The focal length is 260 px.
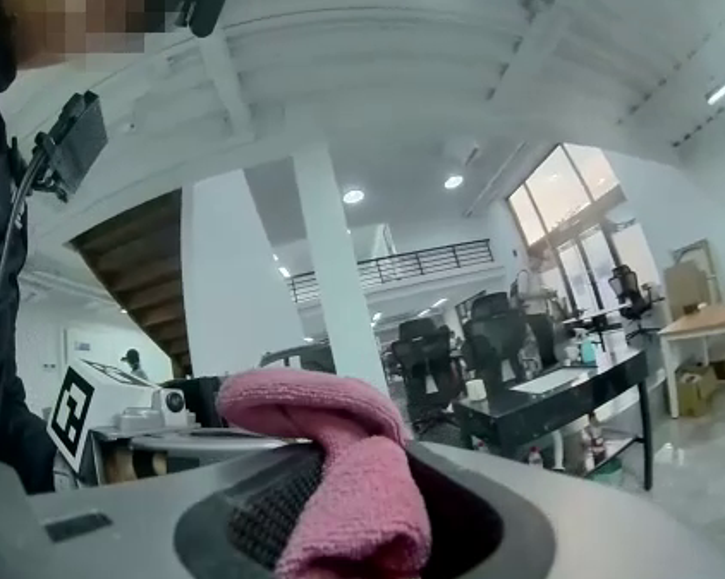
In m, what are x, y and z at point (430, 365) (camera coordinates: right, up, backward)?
(0.616, -0.676, -2.241)

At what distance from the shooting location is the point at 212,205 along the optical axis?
2038 millimetres

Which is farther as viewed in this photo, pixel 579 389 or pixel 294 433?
pixel 579 389

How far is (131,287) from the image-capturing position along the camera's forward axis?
226.3 cm

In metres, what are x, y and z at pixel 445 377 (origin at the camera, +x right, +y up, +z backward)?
(0.762, -0.787, -2.215)

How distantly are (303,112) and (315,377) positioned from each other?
2.020m

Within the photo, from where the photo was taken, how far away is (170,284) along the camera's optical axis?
245.3 centimetres

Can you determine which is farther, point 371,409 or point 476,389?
point 476,389

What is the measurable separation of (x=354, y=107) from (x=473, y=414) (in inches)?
80.78

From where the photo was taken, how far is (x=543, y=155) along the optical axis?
5421mm

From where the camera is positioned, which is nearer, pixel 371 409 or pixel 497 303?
pixel 371 409

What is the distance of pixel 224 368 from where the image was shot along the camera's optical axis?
5.259ft

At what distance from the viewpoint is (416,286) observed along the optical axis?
769.3cm

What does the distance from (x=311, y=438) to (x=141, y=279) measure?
123.18 inches

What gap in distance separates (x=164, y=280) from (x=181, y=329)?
709 millimetres

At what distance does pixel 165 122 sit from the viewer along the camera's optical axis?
4.623 ft

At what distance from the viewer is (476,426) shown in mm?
1067

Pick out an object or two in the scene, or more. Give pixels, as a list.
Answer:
- pink cloth (342, 550)
